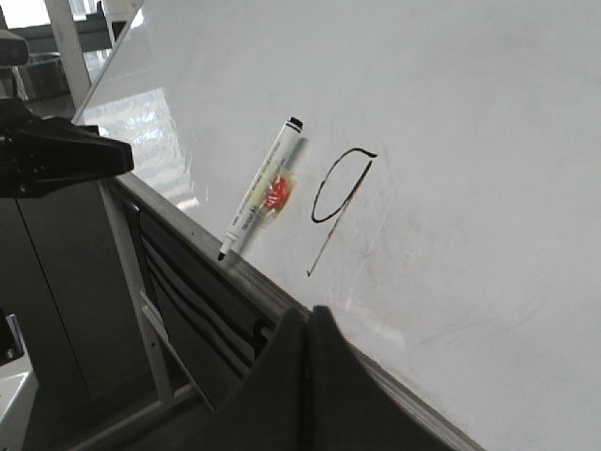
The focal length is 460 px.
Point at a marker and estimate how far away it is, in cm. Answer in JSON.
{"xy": [288, 136], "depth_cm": 40.4}
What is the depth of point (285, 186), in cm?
40.8
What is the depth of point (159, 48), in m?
0.723
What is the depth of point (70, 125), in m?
0.353
